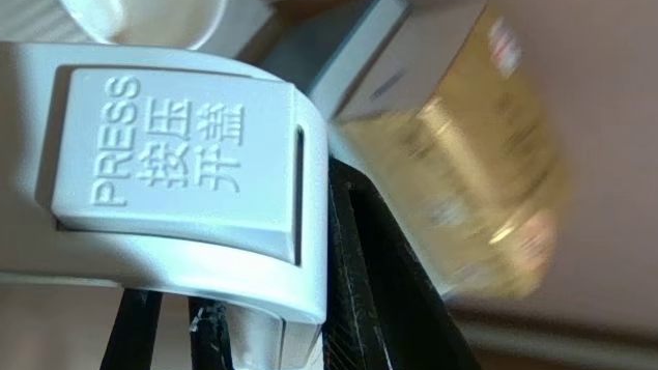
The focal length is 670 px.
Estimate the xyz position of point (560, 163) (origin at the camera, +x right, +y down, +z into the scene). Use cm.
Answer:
(12.7, -1.2, 40.2)

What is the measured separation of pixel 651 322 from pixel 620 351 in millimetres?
72

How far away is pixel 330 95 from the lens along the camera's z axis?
359 mm

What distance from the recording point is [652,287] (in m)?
0.614

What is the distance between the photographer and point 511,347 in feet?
2.653

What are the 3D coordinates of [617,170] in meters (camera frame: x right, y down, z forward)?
(0.192, -0.009, 0.492)

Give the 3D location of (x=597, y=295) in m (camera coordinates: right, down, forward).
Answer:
(0.247, 0.105, 0.673)

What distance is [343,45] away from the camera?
0.374 metres

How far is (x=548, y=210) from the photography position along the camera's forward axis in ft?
1.276

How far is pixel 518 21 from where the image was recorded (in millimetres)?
399

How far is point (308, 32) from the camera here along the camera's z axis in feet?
1.393

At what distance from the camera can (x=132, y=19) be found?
12.83 inches

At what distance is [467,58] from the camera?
34.8 centimetres
